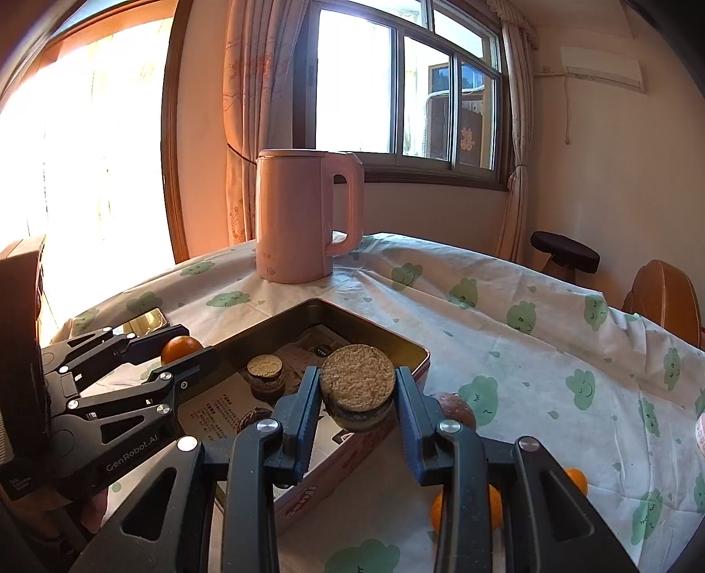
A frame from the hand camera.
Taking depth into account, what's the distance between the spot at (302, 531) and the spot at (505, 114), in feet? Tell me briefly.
Close to 8.4 ft.
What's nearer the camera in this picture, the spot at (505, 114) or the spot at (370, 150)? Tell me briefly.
The spot at (370, 150), it seems.
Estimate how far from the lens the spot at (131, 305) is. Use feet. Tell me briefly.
Around 1.0 ft.
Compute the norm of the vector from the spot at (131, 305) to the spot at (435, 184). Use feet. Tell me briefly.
Best guess: 5.3 ft.
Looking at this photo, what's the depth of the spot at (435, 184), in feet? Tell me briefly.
Around 4.9 ft.
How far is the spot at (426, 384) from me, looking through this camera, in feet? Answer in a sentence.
The camera is 0.8 ft from the spot at (426, 384).
